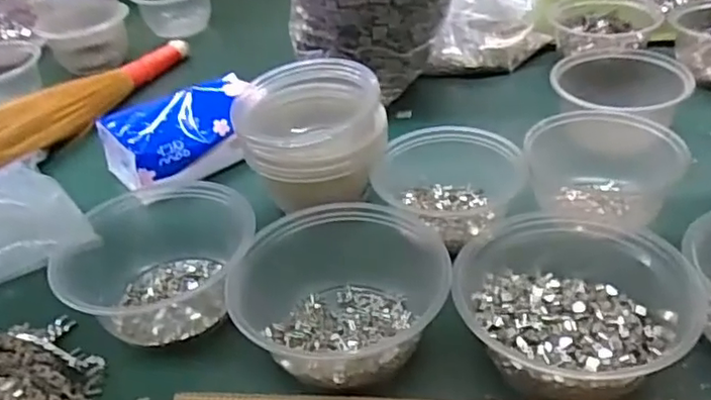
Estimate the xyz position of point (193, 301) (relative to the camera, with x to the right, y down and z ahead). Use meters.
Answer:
(-0.115, 0.072, 0.455)

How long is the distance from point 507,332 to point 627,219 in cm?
18.0

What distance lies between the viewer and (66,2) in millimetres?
779

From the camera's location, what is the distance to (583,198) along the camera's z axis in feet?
1.708

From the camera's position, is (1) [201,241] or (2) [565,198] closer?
(2) [565,198]

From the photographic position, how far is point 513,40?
70.9 cm

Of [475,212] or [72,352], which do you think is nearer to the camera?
[72,352]

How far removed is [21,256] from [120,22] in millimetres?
397

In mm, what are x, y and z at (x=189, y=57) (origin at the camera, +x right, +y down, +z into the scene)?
(-211, -181, 815)

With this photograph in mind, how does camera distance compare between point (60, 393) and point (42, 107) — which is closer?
point (60, 393)

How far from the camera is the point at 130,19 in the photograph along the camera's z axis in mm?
846

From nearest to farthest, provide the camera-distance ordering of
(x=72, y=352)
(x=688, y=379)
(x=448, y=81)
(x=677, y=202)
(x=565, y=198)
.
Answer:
(x=688, y=379)
(x=72, y=352)
(x=677, y=202)
(x=565, y=198)
(x=448, y=81)

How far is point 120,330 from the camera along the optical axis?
43.3cm

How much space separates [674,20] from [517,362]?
473 millimetres

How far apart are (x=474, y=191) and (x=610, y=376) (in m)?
0.211

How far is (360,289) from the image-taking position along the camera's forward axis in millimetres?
459

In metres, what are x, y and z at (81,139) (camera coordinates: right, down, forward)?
(-0.284, -0.062, 0.666)

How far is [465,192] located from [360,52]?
0.633 ft

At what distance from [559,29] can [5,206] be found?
0.562 meters

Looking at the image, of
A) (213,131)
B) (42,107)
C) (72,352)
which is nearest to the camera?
(72,352)

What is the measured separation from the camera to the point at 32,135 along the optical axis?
628 millimetres

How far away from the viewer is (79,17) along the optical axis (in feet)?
2.578

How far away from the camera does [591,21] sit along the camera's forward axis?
710mm
